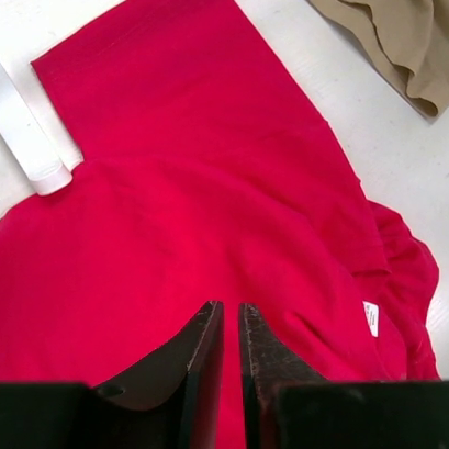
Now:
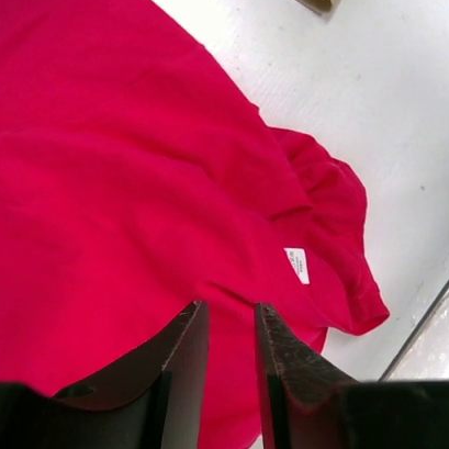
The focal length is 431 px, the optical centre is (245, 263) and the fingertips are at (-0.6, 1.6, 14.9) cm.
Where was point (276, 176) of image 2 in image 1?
[365, 239]
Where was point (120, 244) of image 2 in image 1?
[221, 265]
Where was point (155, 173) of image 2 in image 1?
[269, 213]
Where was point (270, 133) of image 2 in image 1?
[367, 203]
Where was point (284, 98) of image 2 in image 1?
[382, 177]
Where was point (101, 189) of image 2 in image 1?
[219, 216]
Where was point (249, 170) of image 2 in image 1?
[343, 230]
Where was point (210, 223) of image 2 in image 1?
[305, 264]
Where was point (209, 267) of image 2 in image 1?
[297, 301]
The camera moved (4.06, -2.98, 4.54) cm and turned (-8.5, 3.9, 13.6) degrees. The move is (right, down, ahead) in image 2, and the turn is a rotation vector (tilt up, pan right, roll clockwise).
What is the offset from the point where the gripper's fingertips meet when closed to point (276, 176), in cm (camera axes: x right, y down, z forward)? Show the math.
In image 1: (365, 239)
Lens distortion: small
Corrected for the turn = (365, 239) rotated by (8.5, -3.9, -13.6) degrees = (320, 151)
Parallax in x = 320 - 276 = 44 px
Pixels from centre = 320 - 245 = 75 px
Depth = (focal length * move right - pixels from centre * move ahead) / parallax = (431 * 4.06 - 75 * 4.54) / 44 = (1749.86 - 340.5) / 44 = 1409.36 / 44 = 32.0 cm
Right of the camera = (x - centre x) * depth / focal length = (276 - 245) * 32.0 / 431 = 2.3 cm
Down from the camera = (y - centre y) * depth / focal length = (176 - 263) * 32.0 / 431 = -6.5 cm
From the fingertips = (right, down, depth) - fingertips = (2.3, -6.5, 32.0) - (-0.6, 1.6, 14.9) = (2.9, -8.1, 17.1) cm
Would the fingertips close on that exact spot? no
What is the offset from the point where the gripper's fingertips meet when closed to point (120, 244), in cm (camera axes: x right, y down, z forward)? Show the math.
In image 1: (221, 265)
Lens distortion: small
Corrected for the turn = (221, 265) rotated by (8.5, -3.9, -13.6) degrees = (185, 210)
Parallax in x = 185 - 120 = 65 px
Pixels from centre = 185 - 245 = -60 px
Depth = (focal length * move right - pixels from centre * move ahead) / parallax = (431 * 4.06 - (-60) * 4.54) / 65 = (1749.86 - (-272.4)) / 65 = 2022.26 / 65 = 31.1 cm
Right of the camera = (x - centre x) * depth / focal length = (120 - 245) * 31.1 / 431 = -9.0 cm
Down from the camera = (y - centre y) * depth / focal length = (244 - 263) * 31.1 / 431 = -1.4 cm
From the fingertips = (right, down, depth) - fingertips = (-9.0, -1.4, 31.1) - (-0.6, 1.6, 14.9) = (-8.4, -3.0, 16.2) cm
Would the fingertips close on that exact spot? no
